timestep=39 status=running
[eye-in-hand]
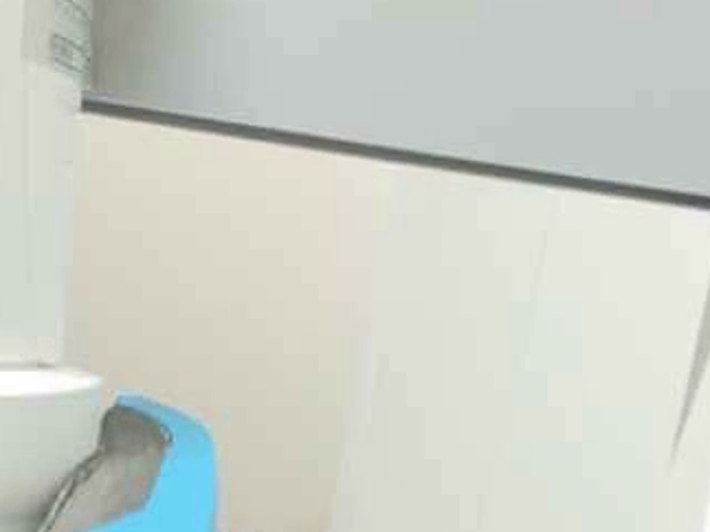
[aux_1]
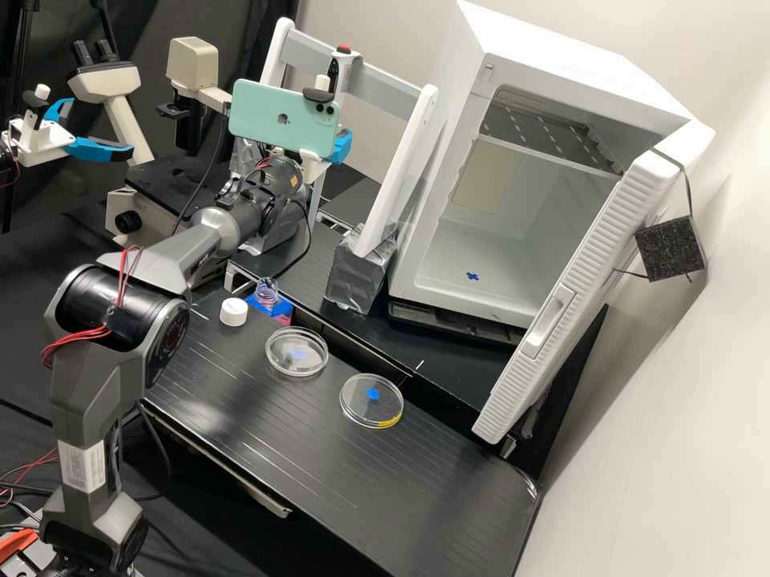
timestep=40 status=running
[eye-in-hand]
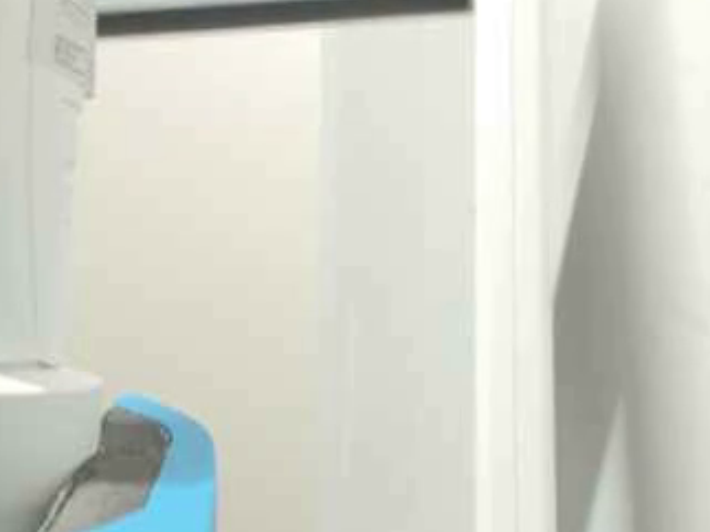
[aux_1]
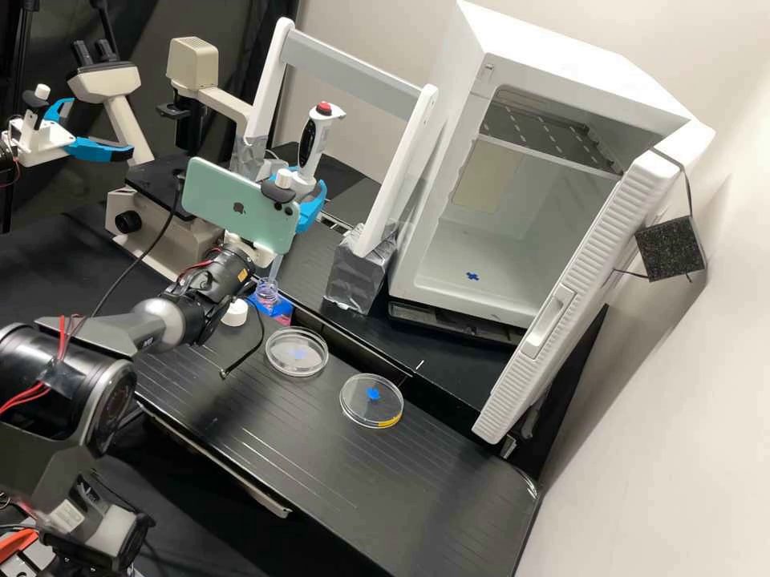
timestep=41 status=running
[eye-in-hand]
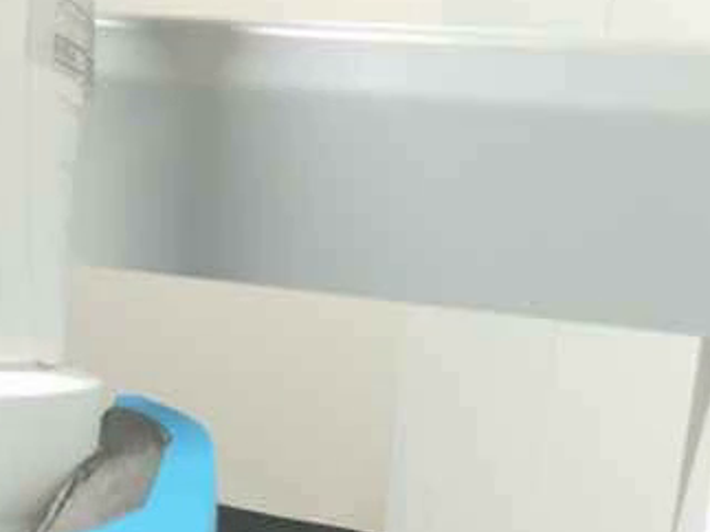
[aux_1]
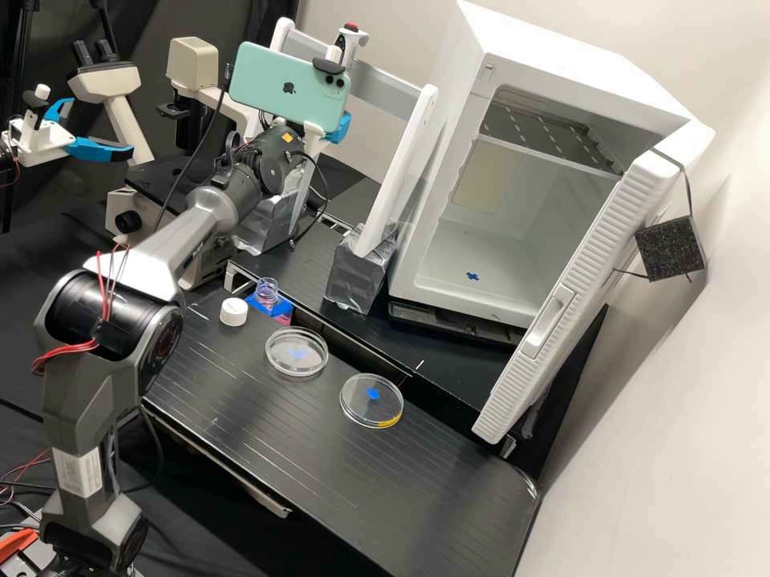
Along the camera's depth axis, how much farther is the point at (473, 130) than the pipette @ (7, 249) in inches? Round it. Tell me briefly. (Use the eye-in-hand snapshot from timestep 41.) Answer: Around 3 inches deeper.
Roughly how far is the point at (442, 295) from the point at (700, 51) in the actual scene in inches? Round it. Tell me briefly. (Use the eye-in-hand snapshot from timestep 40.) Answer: About 6 inches, straight-line.
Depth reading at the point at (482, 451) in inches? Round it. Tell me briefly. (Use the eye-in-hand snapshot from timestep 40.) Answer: Around 10 inches.
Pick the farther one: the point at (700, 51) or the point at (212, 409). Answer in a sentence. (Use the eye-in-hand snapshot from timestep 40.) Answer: It's the point at (212, 409).
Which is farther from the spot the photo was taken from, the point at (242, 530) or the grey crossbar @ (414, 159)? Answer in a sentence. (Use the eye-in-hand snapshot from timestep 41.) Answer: It's the point at (242, 530).
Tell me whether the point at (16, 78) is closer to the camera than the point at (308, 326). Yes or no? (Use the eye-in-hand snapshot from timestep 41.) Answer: Yes
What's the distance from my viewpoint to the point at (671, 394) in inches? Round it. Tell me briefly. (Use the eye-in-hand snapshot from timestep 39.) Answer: Roughly 10 inches.
